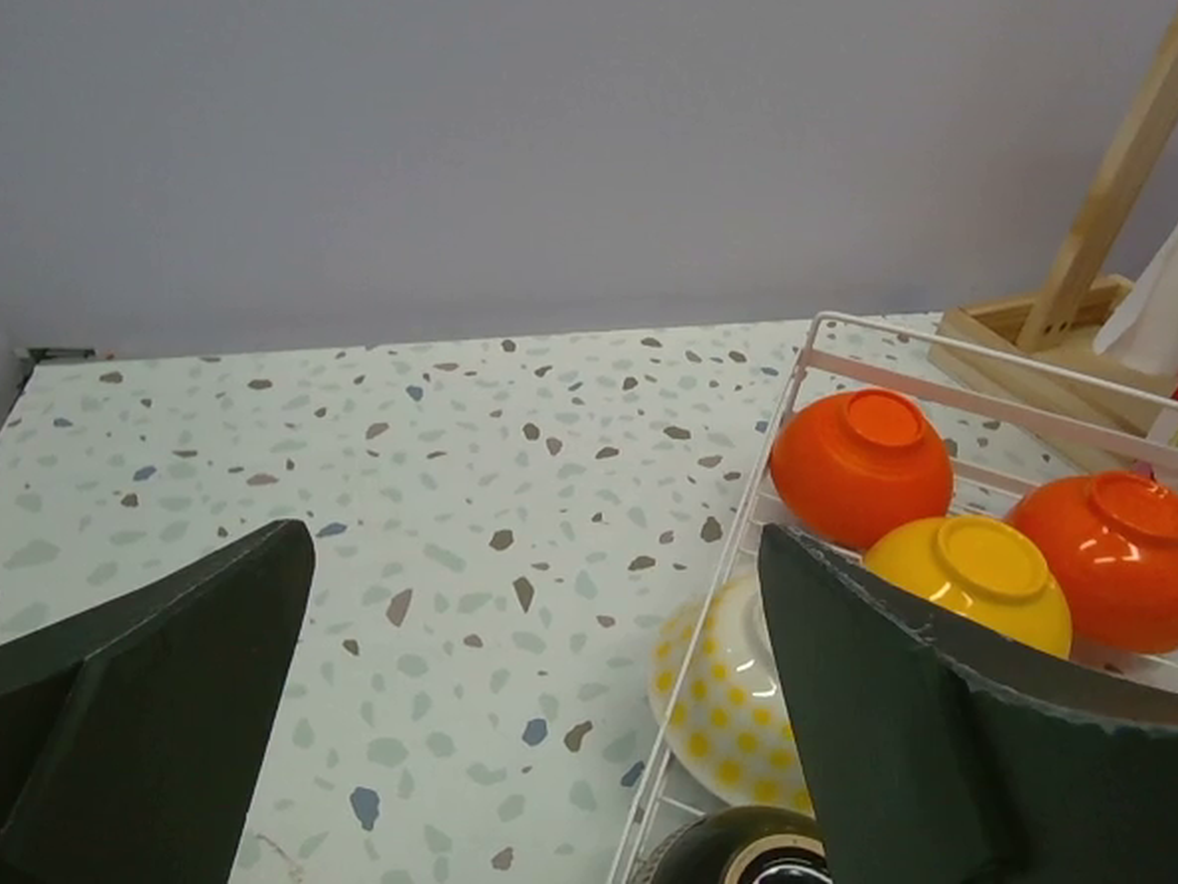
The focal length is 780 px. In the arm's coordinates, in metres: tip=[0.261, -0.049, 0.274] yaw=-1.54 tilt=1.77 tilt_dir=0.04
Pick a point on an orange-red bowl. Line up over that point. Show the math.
Orange-red bowl: pixel (863, 465)
Going straight down, the gripper lands: below the image
Gap right in the image ≈ 0.184 m
Gap up in the image ≈ 0.231 m
Image right, in the arm's axes = (cos(yaw), sin(yaw)) = (cos(-1.54), sin(-1.54)) = (0.031, -1.000)
Image up, in the arm's axes = (-sin(yaw), cos(yaw)) = (1.000, 0.031)
Move = gap right * image right + gap up * image up = 0.184 * (0.031, -1.000) + 0.231 * (1.000, 0.031) = (0.237, -0.177) m
Target = tip + move = (0.261, -0.049) + (0.237, -0.177) = (0.498, -0.226) m
Length of the move = sqrt(0.237^2 + (-0.177)^2) = 0.296 m
Already lined up (within 0.02 m)? 0.296 >= 0.02, so no
